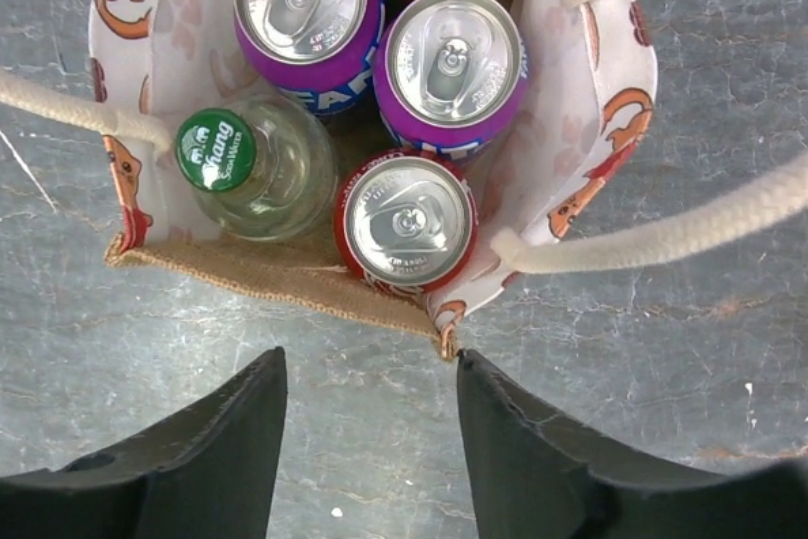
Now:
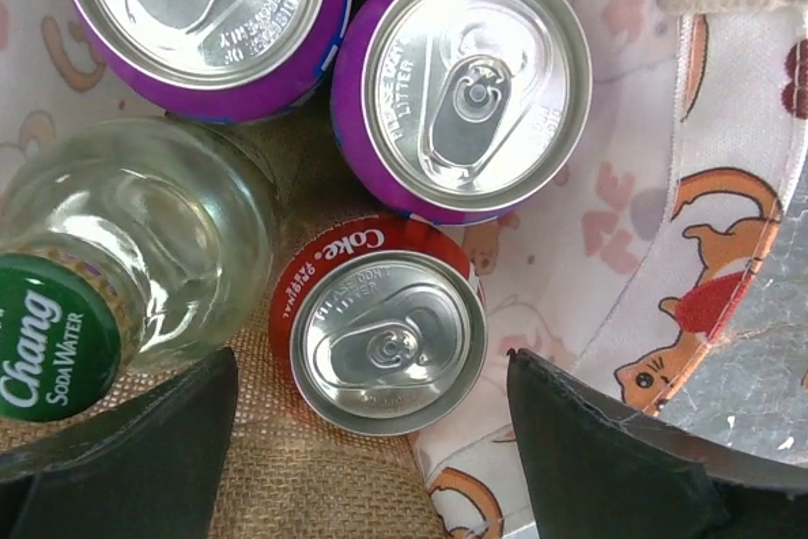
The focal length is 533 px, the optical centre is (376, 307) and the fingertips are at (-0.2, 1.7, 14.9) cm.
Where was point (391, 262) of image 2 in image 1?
[405, 165]
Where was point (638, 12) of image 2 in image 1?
[562, 16]
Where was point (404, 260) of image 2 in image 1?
[413, 164]
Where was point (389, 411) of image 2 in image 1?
[409, 269]
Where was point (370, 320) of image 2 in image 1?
[394, 203]
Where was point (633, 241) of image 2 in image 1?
[580, 157]
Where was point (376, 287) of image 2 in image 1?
[397, 182]
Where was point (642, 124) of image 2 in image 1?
[577, 81]
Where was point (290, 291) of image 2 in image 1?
[346, 191]
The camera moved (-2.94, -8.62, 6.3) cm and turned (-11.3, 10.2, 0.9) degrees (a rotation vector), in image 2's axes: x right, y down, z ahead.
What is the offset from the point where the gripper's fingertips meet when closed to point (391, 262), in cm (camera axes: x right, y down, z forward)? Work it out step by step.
In image 1: (405, 165)
Lens distortion: small
With the camera's turn undone = (405, 165) rotated by (11.3, -10.2, -0.9) degrees = (305, 43)
Parallax in y = 43 - 262 = -219 px
Pixels from centre = 43 - 307 = -264 px
Depth = (focal length × move down - pixels from centre × move ahead) / parallax = (533 × (-8.62) - (-264) × 6.3) / (-219) = (-4594.46 - (-1663.2)) / (-219) = -2931.26 / (-219) = 13.4 cm
Right of the camera = (x - centre x) × depth / focal length = (391 - 376) × 13.4 / 533 = 0.4 cm
Down from the camera = (y - centre y) × depth / focal length = (262 - 307) × 13.4 / 533 = -1.1 cm
From the fingertips = (right, down, depth) - fingertips = (0.4, -1.1, 13.4) - (-0.2, 1.7, 14.9) = (0.6, -2.8, -1.5) cm
Would closing now pinch that exact spot? no
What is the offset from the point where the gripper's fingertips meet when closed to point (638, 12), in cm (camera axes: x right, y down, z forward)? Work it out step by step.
In image 1: (562, 16)
Lens distortion: small
With the camera's turn undone = (562, 16) rotated by (11.3, -10.2, -0.9) degrees = (473, -123)
Parallax in x = 473 - 638 = -165 px
Pixels from centre = 473 - 376 = 97 px
Depth = (focal length × move right - pixels from centre × move ahead) / parallax = (533 × (-2.94) - 97 × 6.3) / (-165) = (-1567.02 - 611.1) / (-165) = -2178.12 / (-165) = 13.2 cm
Right of the camera = (x - centre x) × depth / focal length = (638 - 376) × 13.2 / 533 = 6.5 cm
Down from the camera = (y - centre y) × depth / focal length = (12 - 307) × 13.2 / 533 = -7.3 cm
From the fingertips = (right, down, depth) - fingertips = (6.5, -7.3, 13.2) - (-0.2, 1.7, 14.9) = (6.7, -9.0, -1.7) cm
Would closing now pinch that exact spot? no
